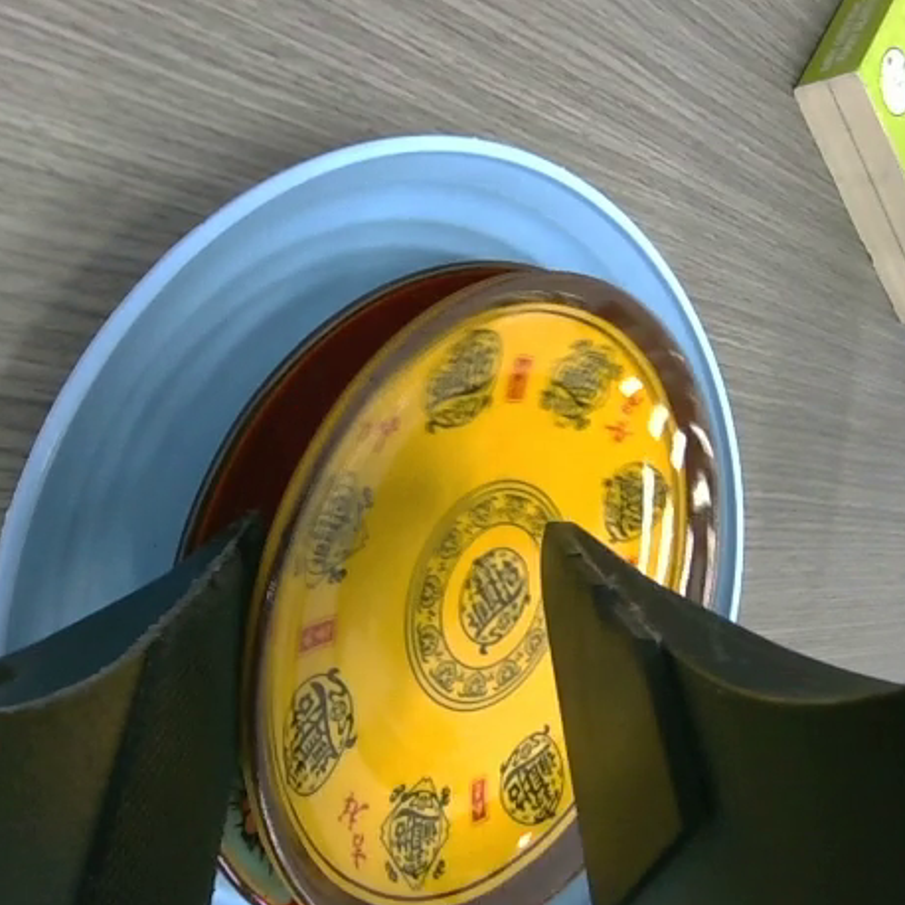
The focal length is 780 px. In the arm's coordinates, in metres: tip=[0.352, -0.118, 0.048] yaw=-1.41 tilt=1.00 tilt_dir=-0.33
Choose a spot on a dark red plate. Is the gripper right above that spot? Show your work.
Dark red plate: at (303, 396)
Going straight down, the gripper lands at: (409, 535)
Offset right in the picture ≈ -0.023 m
Offset up in the picture ≈ 0.026 m
Picture right, in the arm's axes = (cos(yaw), sin(yaw)) = (cos(-1.41), sin(-1.41)) = (0.160, -0.987)
Picture up, in the arm's axes = (-sin(yaw), cos(yaw)) = (0.987, 0.160)
Move = offset right × picture right + offset up × picture up = -0.023 × (0.160, -0.987) + 0.026 × (0.987, 0.160) = (0.022, 0.027) m
Target = tip + move = (0.352, -0.118) + (0.022, 0.027) = (0.374, -0.091) m
Length of the move = √(0.022² + 0.027²) = 0.035 m
Lined up (within 0.02 m)? 0.035 ≥ 0.02, so no
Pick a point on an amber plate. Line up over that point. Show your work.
Amber plate: at (475, 439)
Going straight down, the gripper lands at: (409, 535)
Offset right in the picture ≈ 0.013 m
Offset up in the picture ≈ 0.018 m
Picture right, in the arm's axes = (cos(yaw), sin(yaw)) = (cos(-1.41), sin(-1.41)) = (0.160, -0.987)
Picture up, in the arm's axes = (-sin(yaw), cos(yaw)) = (0.987, 0.160)
Move = offset right × picture right + offset up × picture up = 0.013 × (0.160, -0.987) + 0.018 × (0.987, 0.160) = (0.020, -0.010) m
Target = tip + move = (0.352, -0.118) + (0.020, -0.010) = (0.372, -0.128) m
Length of the move = √(0.020² + (-0.010)²) = 0.022 m
Lined up to begin with (within 0.02 m)? 0.022 ≥ 0.02, so no
